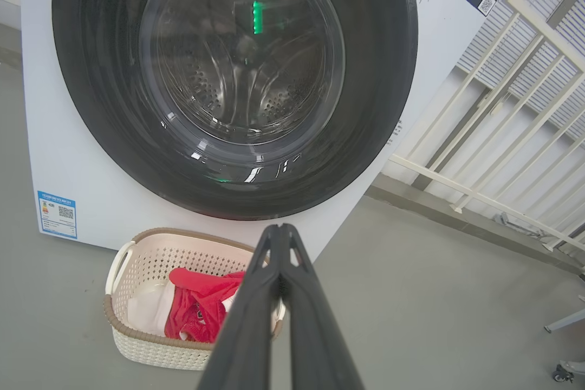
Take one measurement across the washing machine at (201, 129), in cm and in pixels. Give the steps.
Physical size ≈ 64.1 cm
Opposite edges: (27, 129), (409, 129)
Apparent size = 409 - 27 = 382 px
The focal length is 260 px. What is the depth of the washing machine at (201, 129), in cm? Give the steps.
Distance = focal length × physical size / apparent size = 260 × 64.1 / 382 = 43.6 cm
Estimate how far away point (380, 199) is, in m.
1.53
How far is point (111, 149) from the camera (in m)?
0.42
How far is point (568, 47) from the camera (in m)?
1.13
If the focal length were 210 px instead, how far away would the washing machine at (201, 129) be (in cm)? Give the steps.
Distance = focal length × physical size / apparent size = 210 × 64.1 / 382 = 35.2 cm
